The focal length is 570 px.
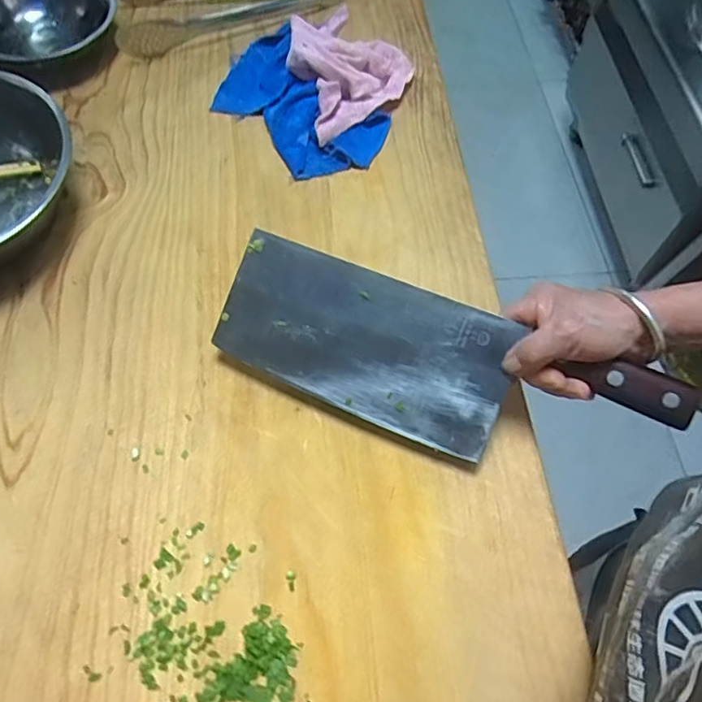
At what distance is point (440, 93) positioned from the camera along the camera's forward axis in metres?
0.634

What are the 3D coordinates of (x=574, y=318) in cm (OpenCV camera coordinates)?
(15.0, -2.2, 38.4)

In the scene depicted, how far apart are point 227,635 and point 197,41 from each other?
639mm

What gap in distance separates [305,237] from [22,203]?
0.281 m

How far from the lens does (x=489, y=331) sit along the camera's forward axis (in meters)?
0.420

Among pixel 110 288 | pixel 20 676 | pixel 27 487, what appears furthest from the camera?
pixel 110 288

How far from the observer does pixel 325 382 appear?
0.448 meters

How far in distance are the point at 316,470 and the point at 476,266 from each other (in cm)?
24.0

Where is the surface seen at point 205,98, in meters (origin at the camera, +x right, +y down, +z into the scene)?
(-0.163, -0.282, 0.634)

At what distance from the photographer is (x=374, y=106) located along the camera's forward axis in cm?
59.7

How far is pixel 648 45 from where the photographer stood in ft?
4.013

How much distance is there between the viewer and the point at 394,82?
629 millimetres

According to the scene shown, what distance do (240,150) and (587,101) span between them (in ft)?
4.010

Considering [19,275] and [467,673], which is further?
[19,275]

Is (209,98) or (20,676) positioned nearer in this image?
(20,676)

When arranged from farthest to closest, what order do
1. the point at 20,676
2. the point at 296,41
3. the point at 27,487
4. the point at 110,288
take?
1. the point at 296,41
2. the point at 110,288
3. the point at 27,487
4. the point at 20,676

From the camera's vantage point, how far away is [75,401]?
0.463 metres

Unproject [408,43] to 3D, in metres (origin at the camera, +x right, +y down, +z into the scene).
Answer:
(0.069, -0.368, 0.678)

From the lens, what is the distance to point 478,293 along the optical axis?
52.1 cm

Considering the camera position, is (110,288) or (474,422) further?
(110,288)

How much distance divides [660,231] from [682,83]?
0.321 m

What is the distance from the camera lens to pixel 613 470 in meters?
1.413

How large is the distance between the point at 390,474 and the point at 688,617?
22.1 cm
